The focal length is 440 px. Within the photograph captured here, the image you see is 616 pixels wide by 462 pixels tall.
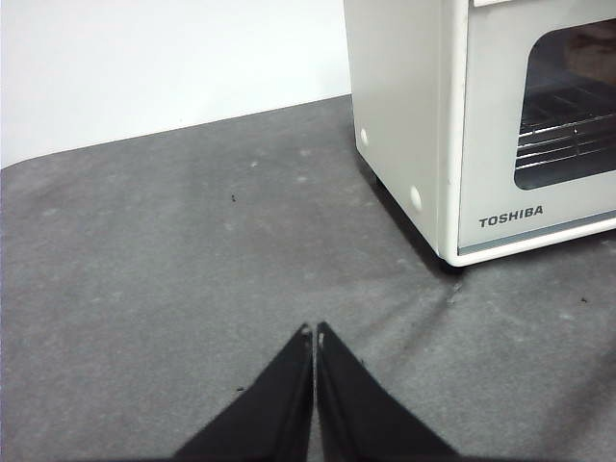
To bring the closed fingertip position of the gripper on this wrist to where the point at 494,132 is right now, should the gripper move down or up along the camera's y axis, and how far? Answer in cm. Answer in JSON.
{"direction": "up", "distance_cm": 8.3}

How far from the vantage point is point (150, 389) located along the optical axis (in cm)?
26.1

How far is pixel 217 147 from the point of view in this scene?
0.586m

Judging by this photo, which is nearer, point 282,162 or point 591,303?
point 591,303

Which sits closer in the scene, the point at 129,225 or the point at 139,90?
the point at 129,225

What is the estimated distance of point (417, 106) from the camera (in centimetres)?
26.1

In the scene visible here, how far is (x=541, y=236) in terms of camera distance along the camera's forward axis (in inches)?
10.99

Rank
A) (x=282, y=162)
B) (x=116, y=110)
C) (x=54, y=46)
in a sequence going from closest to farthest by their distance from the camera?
(x=282, y=162) → (x=54, y=46) → (x=116, y=110)

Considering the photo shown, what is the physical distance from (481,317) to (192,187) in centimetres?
34.5

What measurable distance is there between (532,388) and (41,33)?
0.680 m

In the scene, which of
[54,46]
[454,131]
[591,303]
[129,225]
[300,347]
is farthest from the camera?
[54,46]

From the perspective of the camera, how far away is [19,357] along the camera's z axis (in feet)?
0.985

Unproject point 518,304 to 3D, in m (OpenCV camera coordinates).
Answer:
(0.128, 0.046, 0.278)

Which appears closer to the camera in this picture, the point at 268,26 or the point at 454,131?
the point at 454,131

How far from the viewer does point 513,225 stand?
271mm

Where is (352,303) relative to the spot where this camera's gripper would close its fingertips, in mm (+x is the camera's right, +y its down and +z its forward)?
(25, 20, 176)

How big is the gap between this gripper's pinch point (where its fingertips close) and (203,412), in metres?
0.153

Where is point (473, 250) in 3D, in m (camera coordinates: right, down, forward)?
(0.099, 0.012, 0.276)

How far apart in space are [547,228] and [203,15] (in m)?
0.523

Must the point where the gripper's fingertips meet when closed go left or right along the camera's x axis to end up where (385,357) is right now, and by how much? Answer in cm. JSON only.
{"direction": "right", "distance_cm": 4.0}

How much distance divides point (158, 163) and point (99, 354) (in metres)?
0.334

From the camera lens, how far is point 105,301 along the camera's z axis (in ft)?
1.113

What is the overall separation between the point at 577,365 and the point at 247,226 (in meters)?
0.276

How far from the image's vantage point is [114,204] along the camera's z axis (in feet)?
1.593

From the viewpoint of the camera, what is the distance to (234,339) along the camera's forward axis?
286mm

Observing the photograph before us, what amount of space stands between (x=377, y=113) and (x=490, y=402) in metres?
0.221

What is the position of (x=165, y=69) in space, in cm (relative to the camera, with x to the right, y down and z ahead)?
(-21.4, -23.1, 62.5)
